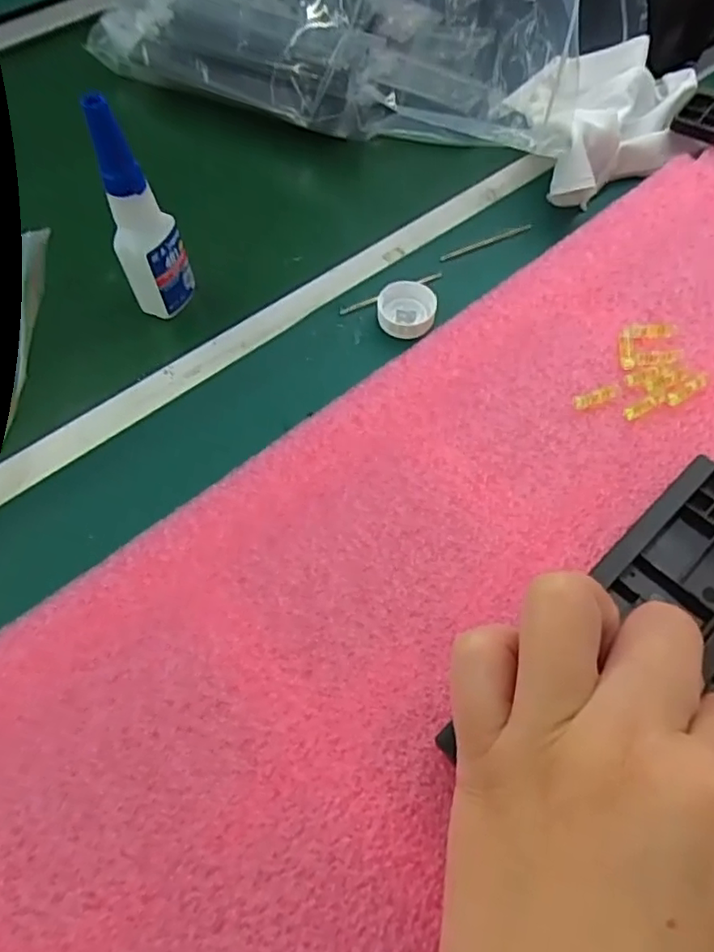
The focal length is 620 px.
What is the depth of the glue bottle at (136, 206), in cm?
31.1
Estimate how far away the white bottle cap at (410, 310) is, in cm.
32.9
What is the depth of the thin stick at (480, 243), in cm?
35.9
